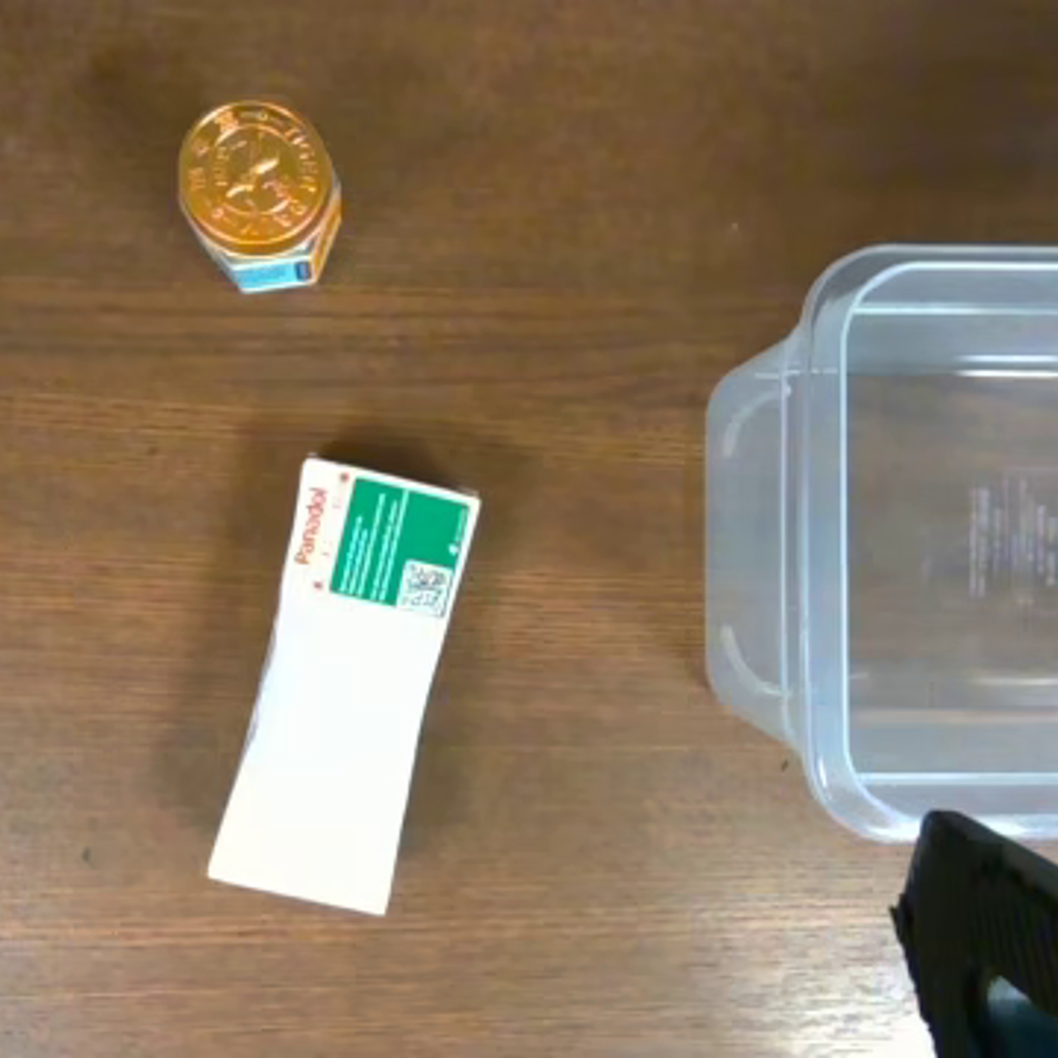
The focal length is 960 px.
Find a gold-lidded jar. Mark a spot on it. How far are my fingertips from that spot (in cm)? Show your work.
Where the fingertips would meet: pixel (445, 869), depth ≈ 9.5 cm
Gold-lidded jar: pixel (257, 180), depth ≈ 24.6 cm
Ahead = object depth - fingertip depth = 24.6 - 9.5 = 15.1 cm
Right of the fingertips ≈ -5.0 cm
Down from the fingertips ≈ -12.4 cm
Straight-line distance = √(ahead² + right² + down²) = √(15.1² + (-5.0)² + (-12.4)²) = 20.2 cm
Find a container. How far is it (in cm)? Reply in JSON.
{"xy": [1047, 454], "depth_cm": 31.8}
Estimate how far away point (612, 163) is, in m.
0.308
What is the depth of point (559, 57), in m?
0.308
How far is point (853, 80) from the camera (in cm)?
31.6
